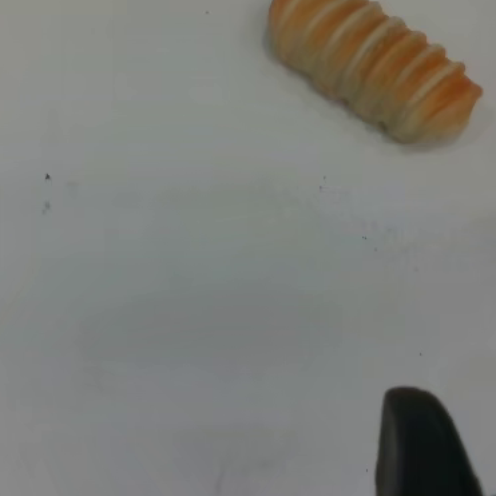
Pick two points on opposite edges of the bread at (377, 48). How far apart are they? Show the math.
Physical size ≈ 6.0 cm
Opposite edges: (342, 100), (398, 18)
Size in the image = √((398 - 342)² + (100 - 18)²) = 99 px
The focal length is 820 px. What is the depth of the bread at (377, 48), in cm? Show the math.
Distance = focal length · physical size / size in the image = 820 · 6.0 / 99 = 49.7 cm
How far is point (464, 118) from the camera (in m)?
0.491
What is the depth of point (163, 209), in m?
0.490
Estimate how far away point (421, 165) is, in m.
0.507
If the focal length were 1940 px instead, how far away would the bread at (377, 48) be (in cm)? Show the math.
Distance = focal length · physical size / size in the image = 1940 · 6.0 / 99 = 117.6 cm
